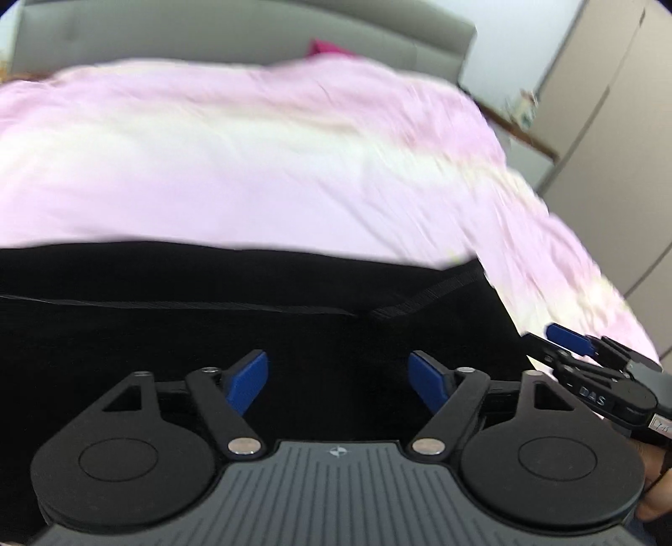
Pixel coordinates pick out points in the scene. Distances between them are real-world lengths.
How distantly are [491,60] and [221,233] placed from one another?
163.6 cm

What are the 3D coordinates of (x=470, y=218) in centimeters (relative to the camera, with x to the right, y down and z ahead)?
(22.7, -10.3, 49.9)

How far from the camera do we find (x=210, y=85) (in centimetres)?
51.0

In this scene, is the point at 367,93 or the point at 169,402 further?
the point at 367,93

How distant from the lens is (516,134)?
1.117 meters

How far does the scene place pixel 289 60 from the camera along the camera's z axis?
79.8 cm

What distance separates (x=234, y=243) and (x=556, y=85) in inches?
79.45

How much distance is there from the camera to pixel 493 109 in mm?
1164

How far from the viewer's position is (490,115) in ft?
3.694

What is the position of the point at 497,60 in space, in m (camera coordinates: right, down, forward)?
(0.824, -1.129, 1.166)

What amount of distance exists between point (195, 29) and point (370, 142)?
0.692 m

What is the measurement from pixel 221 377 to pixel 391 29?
1.237 m

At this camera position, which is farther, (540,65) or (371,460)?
(540,65)

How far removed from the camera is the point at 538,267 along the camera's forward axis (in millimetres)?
487

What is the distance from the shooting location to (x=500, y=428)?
60 mm

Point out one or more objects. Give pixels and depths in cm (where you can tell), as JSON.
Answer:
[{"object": "wardrobe", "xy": [609, 126]}, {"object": "pink duvet", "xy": [252, 168], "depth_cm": 39.1}]

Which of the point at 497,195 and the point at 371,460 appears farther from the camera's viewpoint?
the point at 497,195

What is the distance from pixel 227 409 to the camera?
0.073m
